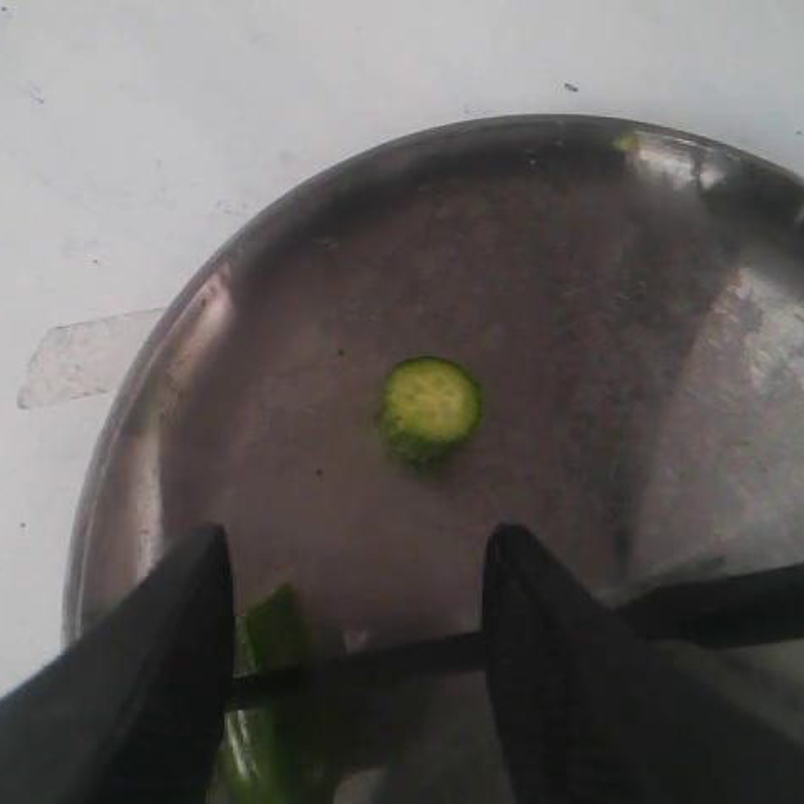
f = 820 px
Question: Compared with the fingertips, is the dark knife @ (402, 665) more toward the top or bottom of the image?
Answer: The dark knife @ (402, 665) is nearer the bottom of the image than the fingertips.

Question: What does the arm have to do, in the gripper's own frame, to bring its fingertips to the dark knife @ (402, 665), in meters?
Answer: The TCP reaches the dark knife @ (402, 665) after a tool-frame translation of 0.010 m to the right, 0.058 m down and 0.051 m forward.

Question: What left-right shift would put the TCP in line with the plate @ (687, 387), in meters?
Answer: For the plate @ (687, 387): 0.090 m to the right.

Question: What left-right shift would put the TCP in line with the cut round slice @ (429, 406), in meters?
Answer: For the cut round slice @ (429, 406): 0.017 m to the right.

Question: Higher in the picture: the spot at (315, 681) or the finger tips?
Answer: The finger tips are higher in the picture.

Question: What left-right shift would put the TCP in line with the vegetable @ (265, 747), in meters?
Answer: For the vegetable @ (265, 747): 0.020 m to the left.

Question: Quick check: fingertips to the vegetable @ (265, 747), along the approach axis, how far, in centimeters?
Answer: Roughly 3.6 cm ahead of the tips.

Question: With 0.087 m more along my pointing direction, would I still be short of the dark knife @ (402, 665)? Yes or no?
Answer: no

